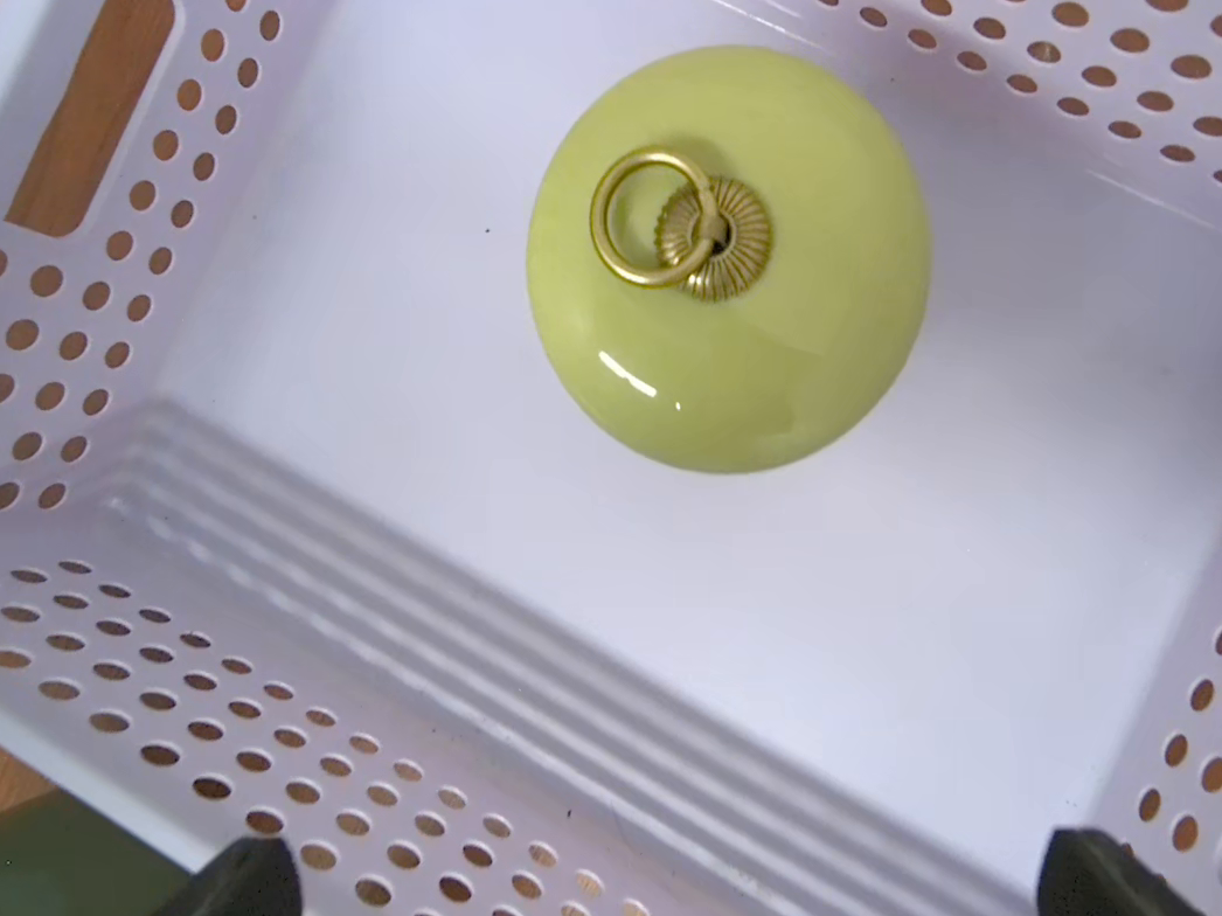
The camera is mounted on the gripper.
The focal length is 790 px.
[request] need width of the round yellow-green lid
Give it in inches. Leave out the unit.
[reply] 3.1
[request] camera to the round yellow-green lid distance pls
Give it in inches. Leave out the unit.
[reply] 5.9
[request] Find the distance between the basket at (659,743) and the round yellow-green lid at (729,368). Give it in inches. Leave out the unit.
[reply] 5.1
